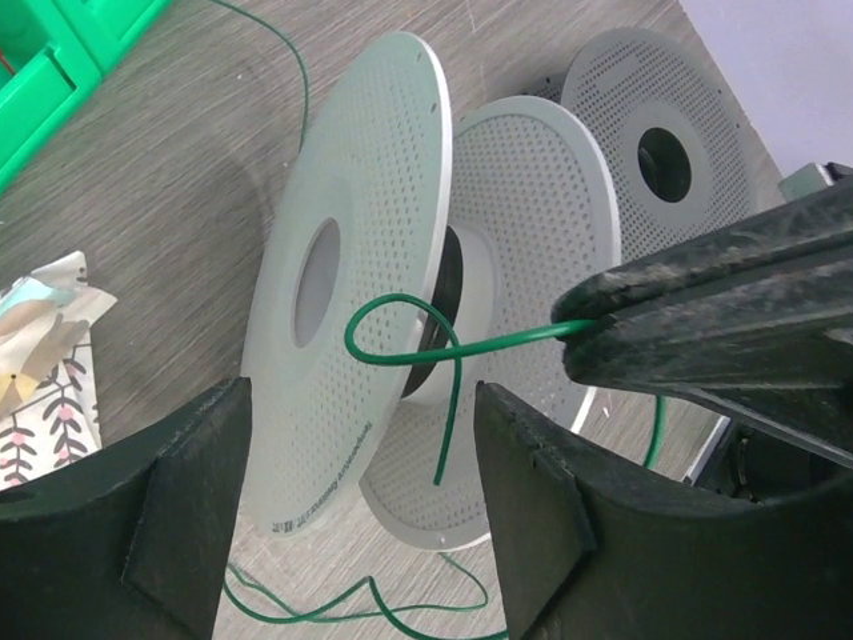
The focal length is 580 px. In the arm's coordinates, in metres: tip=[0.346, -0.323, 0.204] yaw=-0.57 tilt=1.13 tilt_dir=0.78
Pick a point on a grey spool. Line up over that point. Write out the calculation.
Grey spool: pixel (635, 87)
Where the gripper would land: (275, 409)
Error right in the image: about 0.252 m
Error up in the image: about 0.228 m
Image right, in the arm's axes = (cos(yaw), sin(yaw)) = (cos(-0.57), sin(-0.57)) = (0.842, -0.540)
Image up, in the arm's axes = (-sin(yaw), cos(yaw)) = (0.540, 0.842)
Move = error right * image right + error up * image up = 0.252 * (0.842, -0.540) + 0.228 * (0.540, 0.842) = (0.335, 0.056) m
Goal = tip + move = (0.346, -0.323) + (0.335, 0.056) = (0.681, -0.267) m
Distance to move = sqrt(0.335^2 + 0.056^2) = 0.340 m
Already lined up (within 0.02 m)? 0.340 >= 0.02, so no
